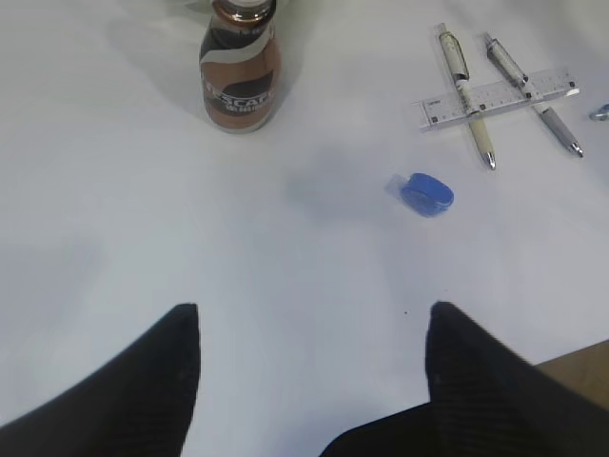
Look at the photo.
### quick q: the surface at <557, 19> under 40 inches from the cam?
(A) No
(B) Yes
B

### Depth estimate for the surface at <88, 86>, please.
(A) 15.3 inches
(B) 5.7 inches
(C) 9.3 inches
A

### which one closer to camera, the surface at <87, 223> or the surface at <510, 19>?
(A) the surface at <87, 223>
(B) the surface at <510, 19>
A

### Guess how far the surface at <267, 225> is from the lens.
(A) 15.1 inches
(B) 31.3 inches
A

